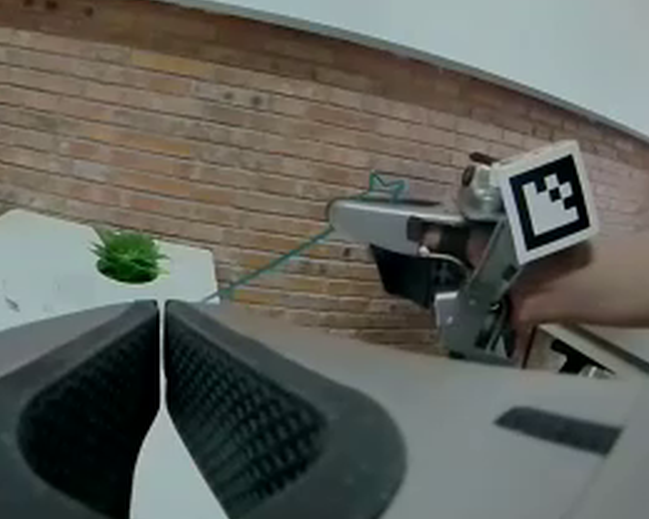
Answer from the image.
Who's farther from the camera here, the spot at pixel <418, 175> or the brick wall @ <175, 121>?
the spot at pixel <418, 175>
